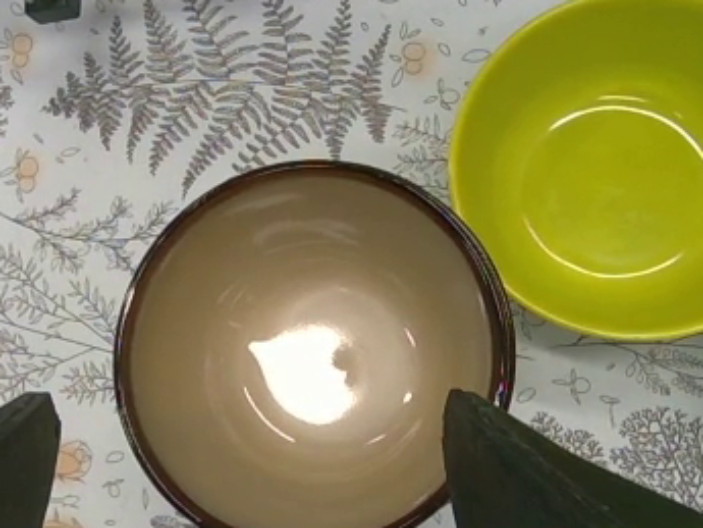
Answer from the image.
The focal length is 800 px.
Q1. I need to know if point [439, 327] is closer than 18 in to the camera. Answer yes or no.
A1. Yes

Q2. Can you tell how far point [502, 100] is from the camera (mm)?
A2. About 286 mm

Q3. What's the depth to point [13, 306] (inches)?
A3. About 13.6 in

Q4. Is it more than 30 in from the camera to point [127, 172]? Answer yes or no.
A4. No

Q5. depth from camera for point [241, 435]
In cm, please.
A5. About 25.9 cm

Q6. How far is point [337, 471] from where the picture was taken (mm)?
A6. About 251 mm

